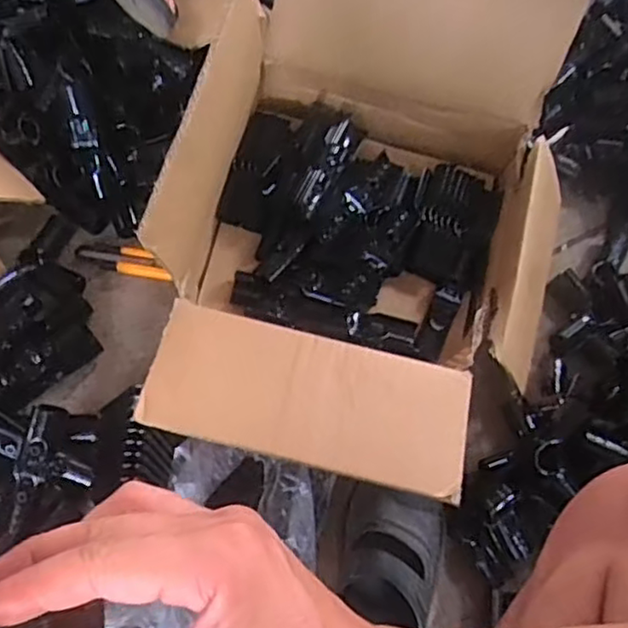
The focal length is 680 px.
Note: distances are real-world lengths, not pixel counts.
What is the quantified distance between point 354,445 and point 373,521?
10.6 cm

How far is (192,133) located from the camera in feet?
1.930

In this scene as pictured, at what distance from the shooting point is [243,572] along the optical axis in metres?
0.223

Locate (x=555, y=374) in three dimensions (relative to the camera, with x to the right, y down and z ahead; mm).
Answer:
(271, 69, 774)

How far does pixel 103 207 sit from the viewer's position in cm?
83.4

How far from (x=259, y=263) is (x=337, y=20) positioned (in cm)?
27.8

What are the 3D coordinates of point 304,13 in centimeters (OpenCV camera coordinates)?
(-1.1, -32.2, 75.2)

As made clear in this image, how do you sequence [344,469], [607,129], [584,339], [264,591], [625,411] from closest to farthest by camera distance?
[264,591] → [344,469] → [625,411] → [584,339] → [607,129]

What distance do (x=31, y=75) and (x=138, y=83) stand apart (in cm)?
13.3

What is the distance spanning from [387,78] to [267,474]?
477 millimetres

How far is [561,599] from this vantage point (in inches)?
16.13

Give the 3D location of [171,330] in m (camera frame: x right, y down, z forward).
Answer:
(-0.139, 0.016, 0.654)

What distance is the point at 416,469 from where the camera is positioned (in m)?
0.617

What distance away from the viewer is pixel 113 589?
226 mm

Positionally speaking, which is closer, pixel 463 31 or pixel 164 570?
pixel 164 570

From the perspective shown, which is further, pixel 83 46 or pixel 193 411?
pixel 83 46

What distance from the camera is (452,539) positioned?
0.703 metres

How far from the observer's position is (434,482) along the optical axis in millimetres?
609

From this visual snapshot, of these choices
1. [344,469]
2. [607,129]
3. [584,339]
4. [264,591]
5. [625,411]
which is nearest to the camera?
[264,591]

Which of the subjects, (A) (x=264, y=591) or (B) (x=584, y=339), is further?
(B) (x=584, y=339)

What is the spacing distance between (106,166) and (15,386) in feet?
0.956

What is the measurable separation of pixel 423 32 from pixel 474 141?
0.135m

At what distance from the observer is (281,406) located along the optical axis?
24.29 inches
